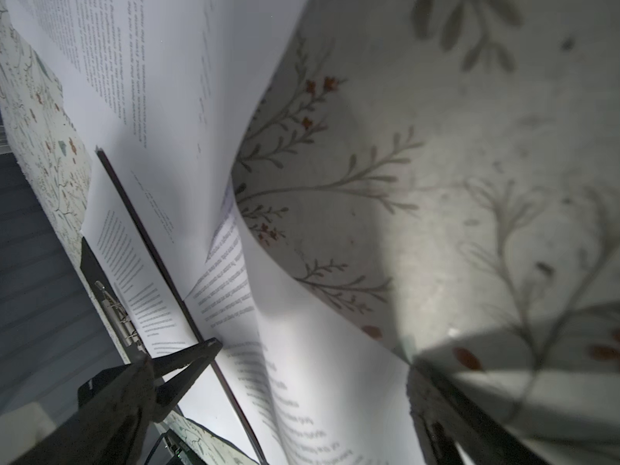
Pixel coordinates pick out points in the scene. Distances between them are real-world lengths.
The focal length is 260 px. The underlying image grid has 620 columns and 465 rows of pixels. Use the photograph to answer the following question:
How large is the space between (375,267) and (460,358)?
0.118 ft

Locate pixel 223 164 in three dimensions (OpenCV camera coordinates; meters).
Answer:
(-0.042, -0.030, 0.120)

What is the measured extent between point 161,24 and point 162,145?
0.057 m

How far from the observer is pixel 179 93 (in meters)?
0.119

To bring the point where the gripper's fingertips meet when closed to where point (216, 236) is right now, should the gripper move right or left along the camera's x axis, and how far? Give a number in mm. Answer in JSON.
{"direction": "left", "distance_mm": 43}

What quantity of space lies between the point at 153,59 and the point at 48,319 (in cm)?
78.8

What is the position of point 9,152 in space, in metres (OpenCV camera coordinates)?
(-0.761, -0.189, 0.578)

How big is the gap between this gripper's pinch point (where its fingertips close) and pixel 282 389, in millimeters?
86

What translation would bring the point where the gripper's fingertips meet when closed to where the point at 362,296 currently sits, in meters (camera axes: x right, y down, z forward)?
(0.030, -0.026, 0.007)

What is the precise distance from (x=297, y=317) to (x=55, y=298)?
80.3cm

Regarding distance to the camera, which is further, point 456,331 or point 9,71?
point 9,71

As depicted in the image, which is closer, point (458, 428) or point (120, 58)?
point (458, 428)

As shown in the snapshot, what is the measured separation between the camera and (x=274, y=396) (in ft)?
0.584

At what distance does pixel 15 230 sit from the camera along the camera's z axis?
56.5cm

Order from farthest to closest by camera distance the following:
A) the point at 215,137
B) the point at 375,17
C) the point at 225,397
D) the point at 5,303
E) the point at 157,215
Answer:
the point at 5,303, the point at 225,397, the point at 157,215, the point at 215,137, the point at 375,17

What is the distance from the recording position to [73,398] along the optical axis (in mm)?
598

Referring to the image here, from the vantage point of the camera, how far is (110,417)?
0.064m

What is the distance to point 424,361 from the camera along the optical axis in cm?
9.6

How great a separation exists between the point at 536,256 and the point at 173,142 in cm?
15.5

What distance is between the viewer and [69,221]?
1.362 feet

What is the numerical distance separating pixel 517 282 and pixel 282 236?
0.078 meters

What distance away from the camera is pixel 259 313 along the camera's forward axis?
0.150m

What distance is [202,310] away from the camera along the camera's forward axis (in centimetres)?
19.9

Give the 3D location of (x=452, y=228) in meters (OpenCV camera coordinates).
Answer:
(0.038, -0.001, 0.075)

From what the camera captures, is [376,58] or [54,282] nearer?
[376,58]

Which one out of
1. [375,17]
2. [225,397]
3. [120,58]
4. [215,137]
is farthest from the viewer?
[225,397]

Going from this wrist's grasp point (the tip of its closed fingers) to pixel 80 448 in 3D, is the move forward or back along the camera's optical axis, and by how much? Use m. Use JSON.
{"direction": "back", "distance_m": 0.040}
